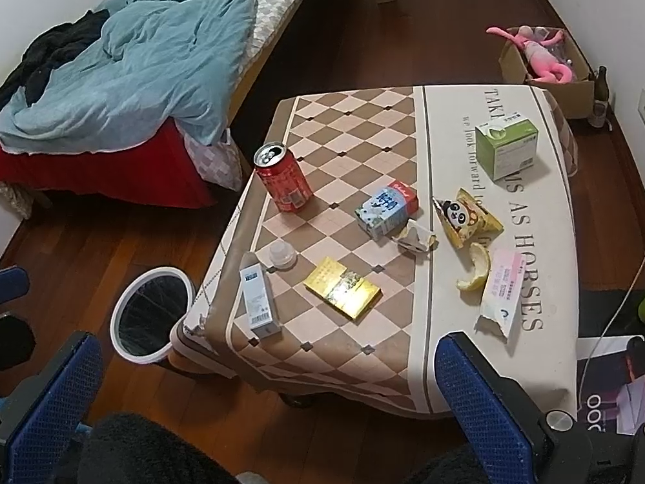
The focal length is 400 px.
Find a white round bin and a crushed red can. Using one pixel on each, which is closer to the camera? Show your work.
White round bin: at (154, 302), depth ≈ 103.5 cm
Crushed red can: at (287, 185), depth ≈ 63.8 cm
Compare the depths: 63.8 < 103.5
Closer: crushed red can
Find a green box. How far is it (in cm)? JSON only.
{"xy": [505, 144], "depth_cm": 50.0}
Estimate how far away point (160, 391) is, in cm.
107.3
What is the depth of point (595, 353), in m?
0.59
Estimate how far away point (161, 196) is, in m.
1.38
